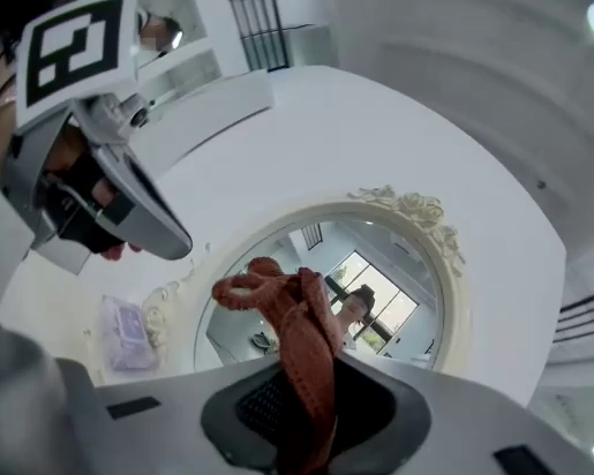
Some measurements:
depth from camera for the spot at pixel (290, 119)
80.2 centimetres.
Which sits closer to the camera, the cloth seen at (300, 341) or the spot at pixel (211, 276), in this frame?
The cloth seen at (300, 341).
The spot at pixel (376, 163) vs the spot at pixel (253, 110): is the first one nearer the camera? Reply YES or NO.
YES.
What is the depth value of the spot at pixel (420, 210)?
30.9 centimetres.
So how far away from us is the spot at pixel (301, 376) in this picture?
6.9 centimetres.
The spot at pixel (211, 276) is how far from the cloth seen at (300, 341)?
35.1 centimetres.
